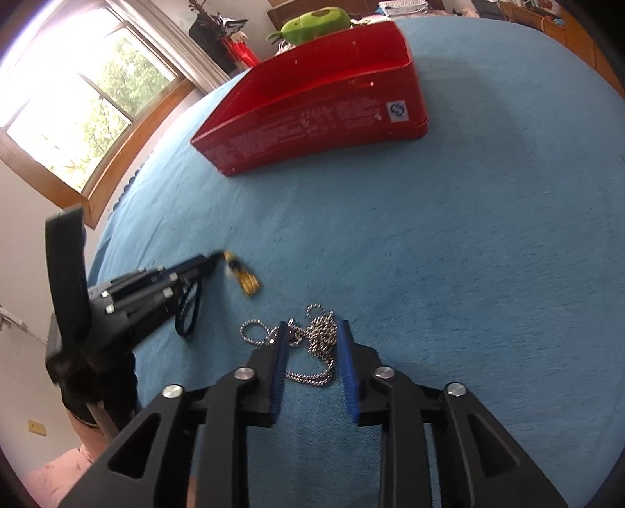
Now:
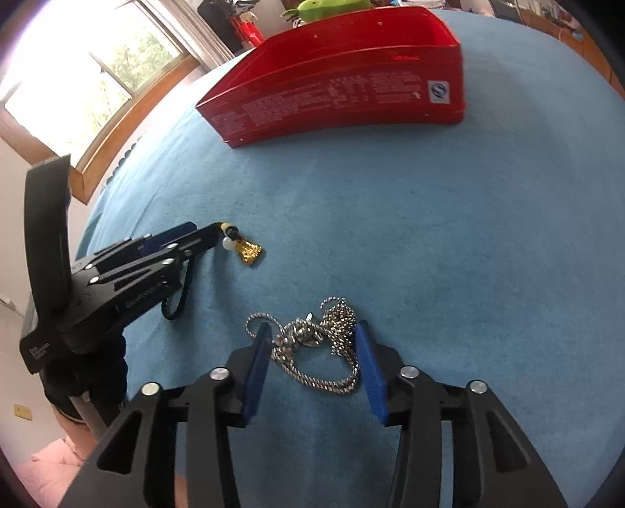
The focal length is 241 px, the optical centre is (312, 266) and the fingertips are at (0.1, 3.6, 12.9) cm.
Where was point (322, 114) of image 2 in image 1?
[298, 143]
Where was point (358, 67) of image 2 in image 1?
[324, 99]
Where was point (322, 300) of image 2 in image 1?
[303, 307]
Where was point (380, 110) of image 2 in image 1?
[348, 134]
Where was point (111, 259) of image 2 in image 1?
[126, 288]
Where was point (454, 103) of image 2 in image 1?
[414, 119]
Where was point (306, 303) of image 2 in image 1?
[288, 310]
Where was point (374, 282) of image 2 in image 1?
[341, 289]
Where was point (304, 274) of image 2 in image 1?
[286, 287]
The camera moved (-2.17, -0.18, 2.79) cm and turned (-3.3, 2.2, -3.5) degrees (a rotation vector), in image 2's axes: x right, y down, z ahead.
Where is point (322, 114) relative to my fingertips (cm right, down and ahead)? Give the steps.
Match in image 1: (298, 143)
Lens distortion: large, but it mostly cancels out here
Without the rotation = (298, 143) rotated by (3.3, -2.2, 3.5) degrees = (296, 124)
Shift in x = 296 − 322 = -26 px
Pixels from centre = 296 − 312 = -16 px
Depth = (focal length × move right − pixels from centre × move ahead) / shift = (241 × (-2.17) − (-16) × 2.79) / (-26) = (-522.97 − (-44.64)) / (-26) = -478.33 / (-26) = 18.4 cm
Right of the camera ≈ 0.9 cm
Down from the camera ≈ -13.6 cm
From the fingertips = (right, down, depth) − fingertips = (0.9, -13.6, 18.4) − (0.1, 3.6, 12.9) = (0.8, -17.2, 5.5) cm
Between the fingers? no
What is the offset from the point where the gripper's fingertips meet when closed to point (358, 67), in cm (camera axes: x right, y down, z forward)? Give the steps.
Match in image 1: (324, 99)
Lens distortion: too large to triangulate
Depth ≈ 12.8 cm
Right of the camera ≈ 3.3 cm
Down from the camera ≈ -14.5 cm
From the fingertips = (right, down, depth) − fingertips = (3.3, -14.5, 12.8) − (0.1, 3.6, 12.9) = (3.2, -18.1, -0.1) cm
Between the fingers? no
